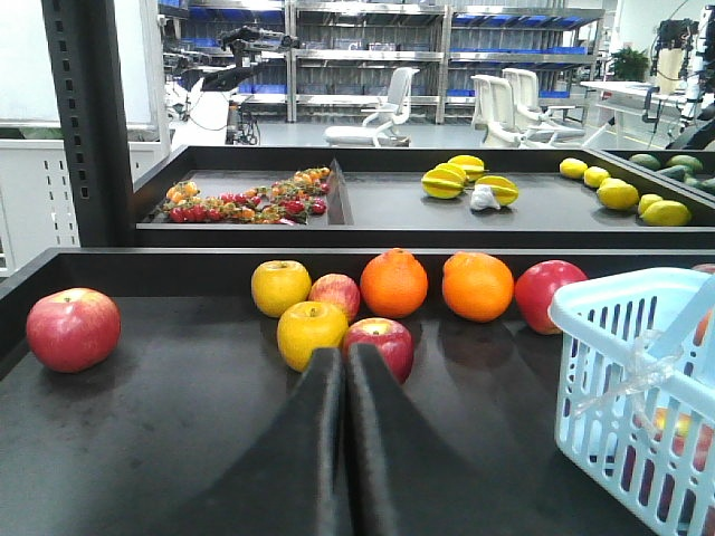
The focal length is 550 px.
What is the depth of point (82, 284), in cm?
80.7
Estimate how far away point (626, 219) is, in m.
1.214
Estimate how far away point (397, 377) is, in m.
0.580
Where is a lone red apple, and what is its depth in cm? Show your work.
Position in the image: (73, 328)
Edges: (62, 290), (87, 368)
Size in pixels = √((87 - 62)² + (368 - 290)²) = 82 px
Real size ≈ 9.2 cm
Distance = focal length × real size / size in pixels = 550 × 9.2 / 82 = 61.7 cm
